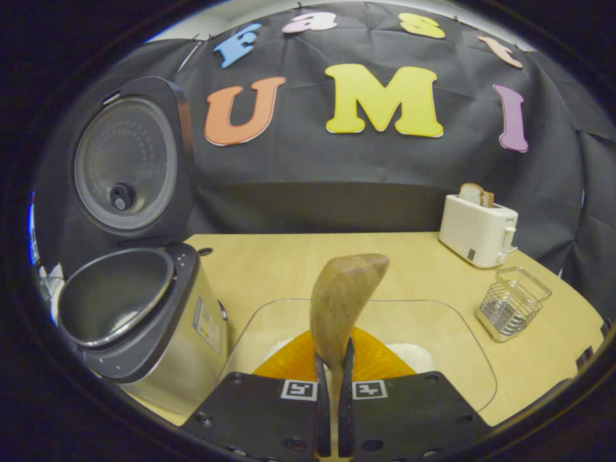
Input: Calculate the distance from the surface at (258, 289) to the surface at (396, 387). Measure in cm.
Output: 35.9 cm
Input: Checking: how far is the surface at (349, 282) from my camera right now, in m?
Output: 0.091 m
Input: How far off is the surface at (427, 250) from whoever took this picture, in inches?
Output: 20.0 in
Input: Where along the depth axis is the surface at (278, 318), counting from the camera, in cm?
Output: 30.1 cm
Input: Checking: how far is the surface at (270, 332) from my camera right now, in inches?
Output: 10.6 in
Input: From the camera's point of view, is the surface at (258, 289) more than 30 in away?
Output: no
